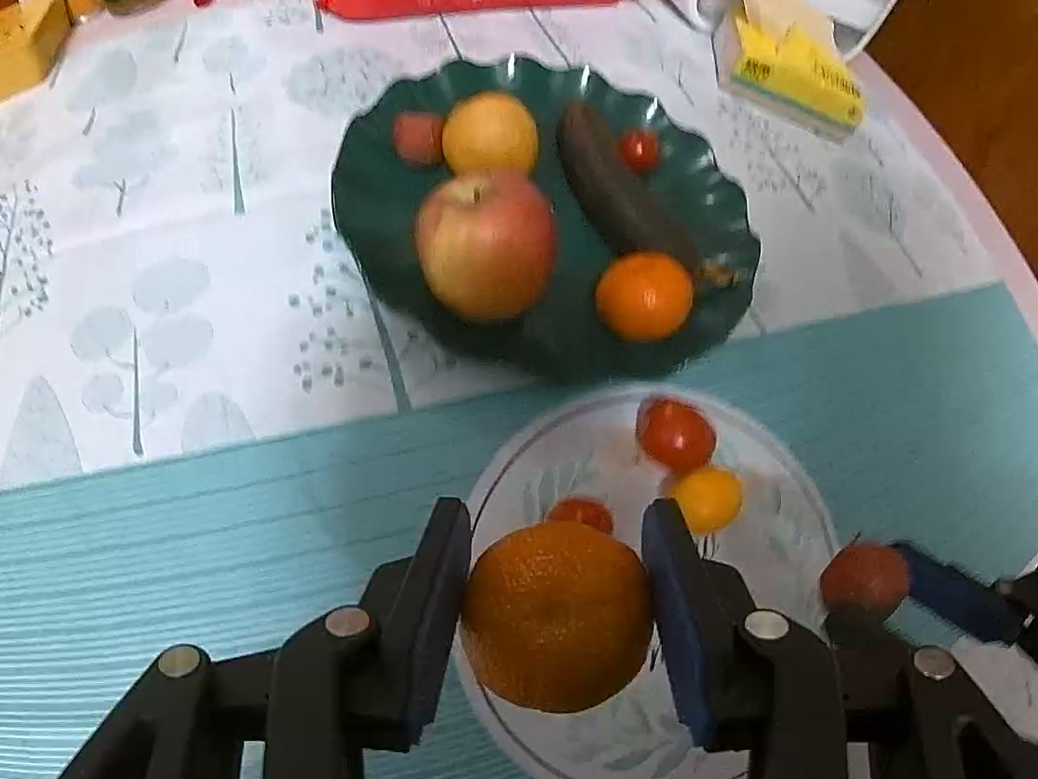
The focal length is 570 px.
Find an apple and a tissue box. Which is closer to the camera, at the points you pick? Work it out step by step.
Apple: at (486, 229), depth ≈ 22.9 cm
Tissue box: at (796, 74), depth ≈ 41.0 cm
Depths: 22.9 < 41.0
Closer: apple
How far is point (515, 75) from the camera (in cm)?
34.4
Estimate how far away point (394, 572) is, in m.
0.10
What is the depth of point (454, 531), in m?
0.11
